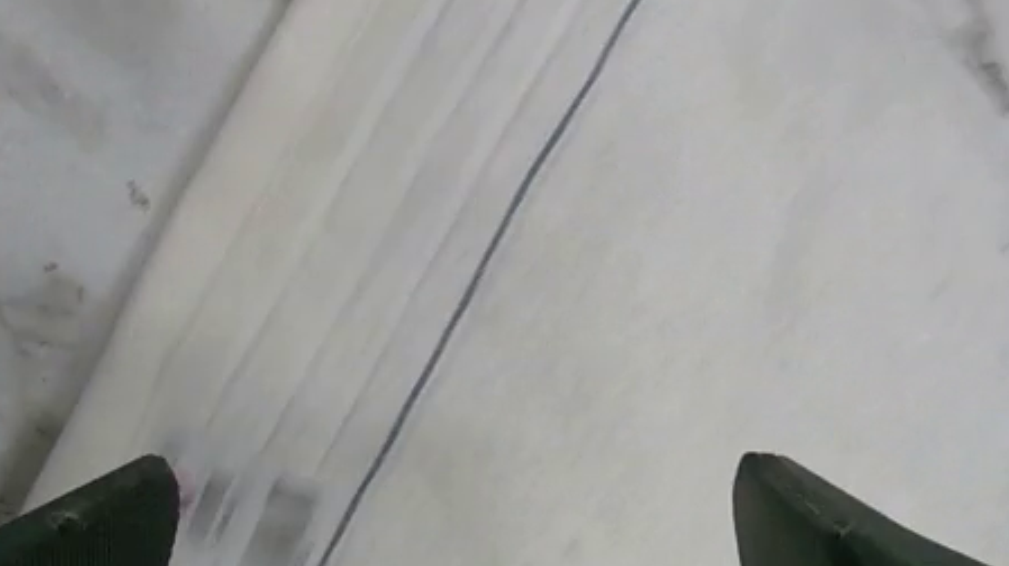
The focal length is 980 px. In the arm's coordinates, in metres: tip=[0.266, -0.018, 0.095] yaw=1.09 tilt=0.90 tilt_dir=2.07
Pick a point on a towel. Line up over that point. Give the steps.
Towel: at (621, 223)
Going straight down, the gripper lands at: (245, 383)
Gap right in the image ≈ 0.109 m
Gap up in the image ≈ 0.033 m
Image right, in the arm's axes = (cos(yaw), sin(yaw)) = (cos(1.09), sin(1.09)) = (0.462, 0.887)
Image up, in the arm's axes = (-sin(yaw), cos(yaw)) = (-0.887, 0.462)
Move = gap right × image right + gap up × image up = 0.109 × (0.462, 0.887) + 0.033 × (-0.887, 0.462) = (0.021, 0.112) m
Target = tip + move = (0.266, -0.018) + (0.021, 0.112) = (0.287, 0.094) m
Distance to move = √(0.021² + 0.112²) = 0.114 m
Lined up already (within 0.02 m)? 0.114 ≥ 0.02, so no
